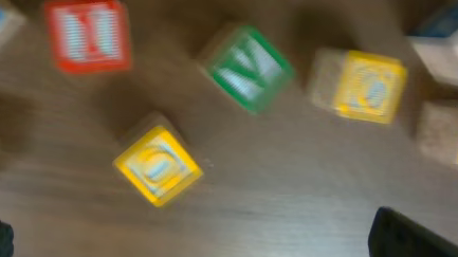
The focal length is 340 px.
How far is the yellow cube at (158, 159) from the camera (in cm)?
16.7
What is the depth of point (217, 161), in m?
0.204
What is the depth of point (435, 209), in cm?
23.2
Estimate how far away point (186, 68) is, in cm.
18.7
